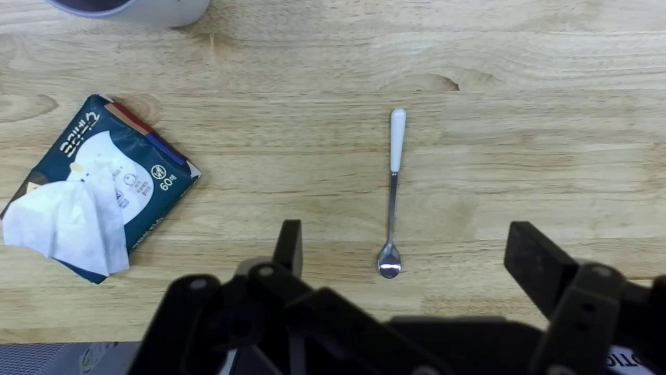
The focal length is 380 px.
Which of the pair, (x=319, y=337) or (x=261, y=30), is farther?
(x=261, y=30)

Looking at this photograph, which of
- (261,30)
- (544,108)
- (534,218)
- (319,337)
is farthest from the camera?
(534,218)

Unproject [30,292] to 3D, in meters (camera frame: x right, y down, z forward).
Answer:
(-0.329, 0.112, 0.414)

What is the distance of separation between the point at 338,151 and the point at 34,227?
11.57 inches

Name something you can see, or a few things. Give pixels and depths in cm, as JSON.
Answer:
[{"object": "spoon", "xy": [393, 192], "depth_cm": 38.1}]

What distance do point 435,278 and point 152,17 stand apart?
0.354 metres

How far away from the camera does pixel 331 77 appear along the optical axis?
35.0 centimetres

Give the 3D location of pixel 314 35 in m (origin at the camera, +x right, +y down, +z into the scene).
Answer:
(-0.019, -0.136, 0.339)

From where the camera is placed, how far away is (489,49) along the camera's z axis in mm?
345

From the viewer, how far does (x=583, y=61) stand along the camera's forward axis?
34.9 cm

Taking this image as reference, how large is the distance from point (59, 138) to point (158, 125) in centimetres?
8.4

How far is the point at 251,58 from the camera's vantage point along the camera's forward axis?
344mm

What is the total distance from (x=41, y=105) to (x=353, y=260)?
333mm

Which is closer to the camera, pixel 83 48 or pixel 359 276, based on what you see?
pixel 83 48

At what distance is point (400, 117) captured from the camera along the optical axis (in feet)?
1.164

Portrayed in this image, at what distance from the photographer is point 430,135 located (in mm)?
368

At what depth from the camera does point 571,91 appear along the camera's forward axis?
0.357 metres

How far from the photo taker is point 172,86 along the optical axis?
350mm
